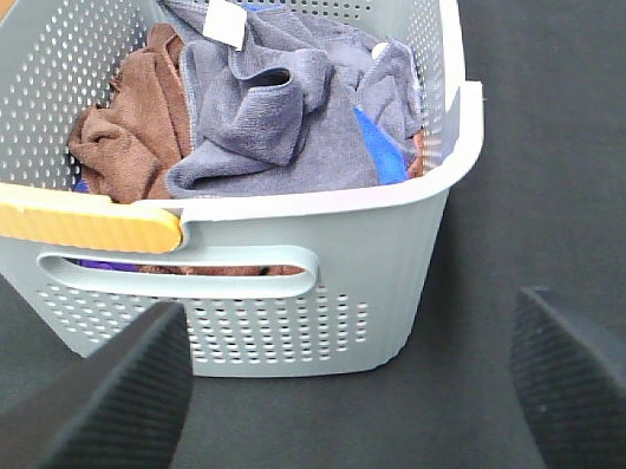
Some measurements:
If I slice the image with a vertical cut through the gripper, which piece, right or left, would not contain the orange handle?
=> right
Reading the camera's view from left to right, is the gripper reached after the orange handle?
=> yes
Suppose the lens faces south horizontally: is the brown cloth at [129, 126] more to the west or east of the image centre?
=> east
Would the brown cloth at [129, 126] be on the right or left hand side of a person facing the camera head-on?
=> right
